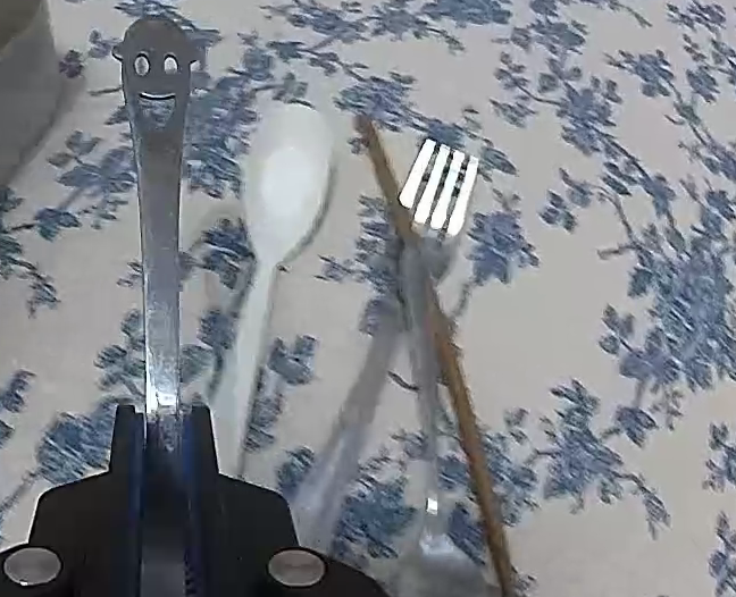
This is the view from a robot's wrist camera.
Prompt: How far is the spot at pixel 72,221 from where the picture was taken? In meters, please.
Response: 0.245 meters

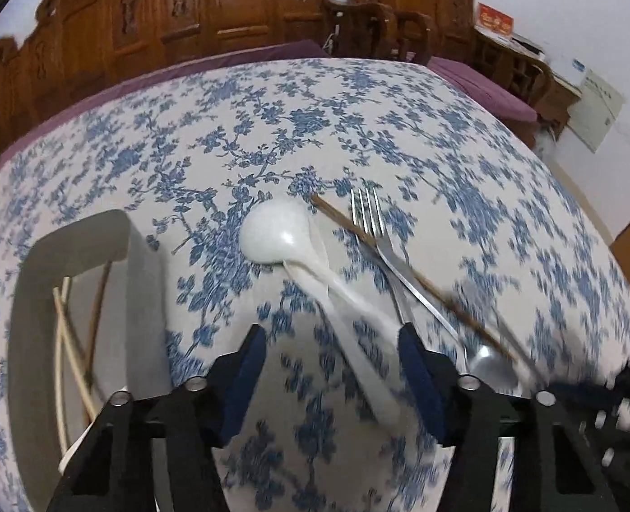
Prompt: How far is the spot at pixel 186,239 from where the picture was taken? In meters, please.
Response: 0.205 meters

